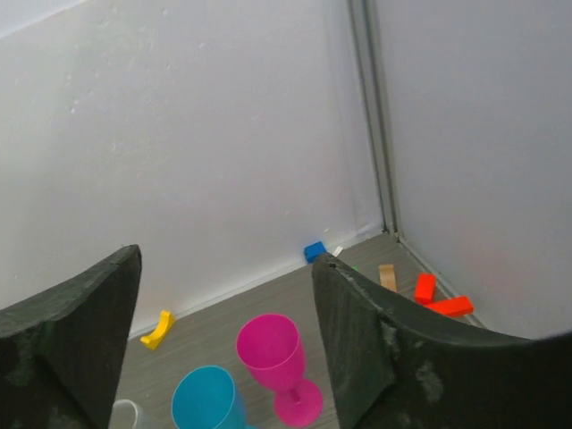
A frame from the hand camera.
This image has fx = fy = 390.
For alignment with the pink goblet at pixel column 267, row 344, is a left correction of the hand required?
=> no
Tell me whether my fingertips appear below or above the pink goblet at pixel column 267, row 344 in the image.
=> above
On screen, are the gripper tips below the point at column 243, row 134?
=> yes
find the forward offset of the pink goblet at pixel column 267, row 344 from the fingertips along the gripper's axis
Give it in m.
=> roughly 0.123 m
